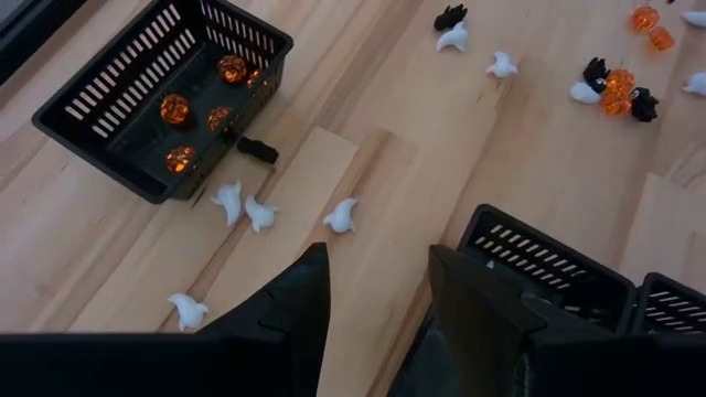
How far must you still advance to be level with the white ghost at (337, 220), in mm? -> 156 millimeters
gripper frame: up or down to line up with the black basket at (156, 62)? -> up
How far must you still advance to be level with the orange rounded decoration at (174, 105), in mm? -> 203 millimeters
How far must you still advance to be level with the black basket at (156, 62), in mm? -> 217 millimeters
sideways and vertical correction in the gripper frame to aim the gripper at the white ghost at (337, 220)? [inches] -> left 1.0 inches, then down 2.0 inches
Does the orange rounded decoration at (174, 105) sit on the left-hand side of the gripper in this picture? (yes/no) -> yes
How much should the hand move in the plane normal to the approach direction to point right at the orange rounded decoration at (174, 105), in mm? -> left 159 millimeters, then up 30 millimeters
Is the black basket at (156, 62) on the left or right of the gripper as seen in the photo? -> left
